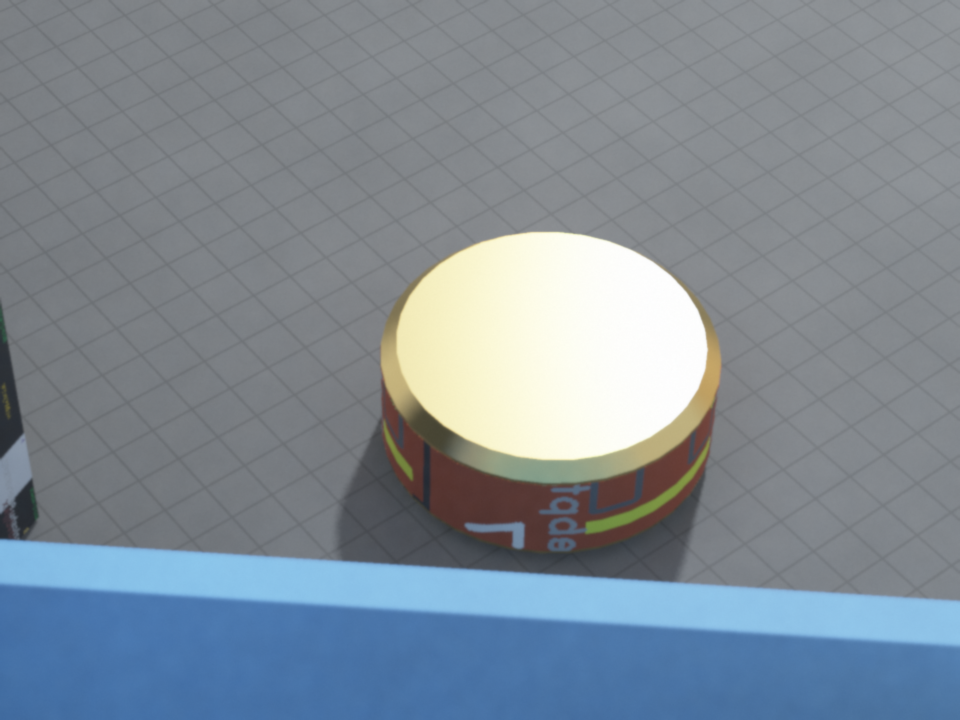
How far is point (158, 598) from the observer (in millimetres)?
401

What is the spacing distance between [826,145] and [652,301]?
0.388 feet

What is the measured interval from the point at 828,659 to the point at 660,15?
1.294 ft

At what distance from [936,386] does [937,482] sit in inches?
1.31

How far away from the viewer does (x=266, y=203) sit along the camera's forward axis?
70.6cm

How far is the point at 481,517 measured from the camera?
2.010 feet

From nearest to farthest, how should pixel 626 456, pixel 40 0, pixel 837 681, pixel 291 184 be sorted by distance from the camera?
pixel 837 681 → pixel 626 456 → pixel 291 184 → pixel 40 0

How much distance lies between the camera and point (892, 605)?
15.78 inches

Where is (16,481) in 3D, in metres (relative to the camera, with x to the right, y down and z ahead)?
(-0.112, 0.029, 0.609)

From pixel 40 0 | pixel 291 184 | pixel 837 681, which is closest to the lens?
pixel 837 681

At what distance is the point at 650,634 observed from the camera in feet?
1.309

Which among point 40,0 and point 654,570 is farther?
point 40,0

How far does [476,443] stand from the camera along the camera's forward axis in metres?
0.601

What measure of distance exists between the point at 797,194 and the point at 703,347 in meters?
0.105

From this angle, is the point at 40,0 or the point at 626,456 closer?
the point at 626,456

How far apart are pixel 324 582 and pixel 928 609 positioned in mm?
97

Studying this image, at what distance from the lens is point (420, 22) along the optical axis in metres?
0.760

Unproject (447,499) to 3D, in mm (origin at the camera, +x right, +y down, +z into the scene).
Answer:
(-8, 34, 615)

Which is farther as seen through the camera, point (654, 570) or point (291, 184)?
point (291, 184)

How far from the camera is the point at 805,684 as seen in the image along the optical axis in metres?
0.406

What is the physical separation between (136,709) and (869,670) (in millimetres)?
123

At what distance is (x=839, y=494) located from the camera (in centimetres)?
63.7

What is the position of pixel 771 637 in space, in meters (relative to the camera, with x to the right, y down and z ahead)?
(0.046, 0.044, 0.398)
